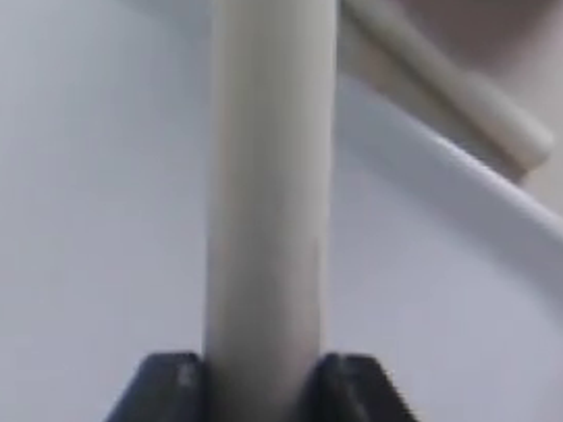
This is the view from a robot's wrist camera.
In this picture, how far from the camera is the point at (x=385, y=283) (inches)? Approximately 12.4 inches.
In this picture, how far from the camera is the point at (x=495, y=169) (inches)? Approximately 13.3 inches.
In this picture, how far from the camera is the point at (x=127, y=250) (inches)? Approximately 11.6 inches.
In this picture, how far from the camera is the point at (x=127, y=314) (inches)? Approximately 11.4 inches.
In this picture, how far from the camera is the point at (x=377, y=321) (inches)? Approximately 12.2 inches.
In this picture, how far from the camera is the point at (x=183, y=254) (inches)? Approximately 11.8 inches.
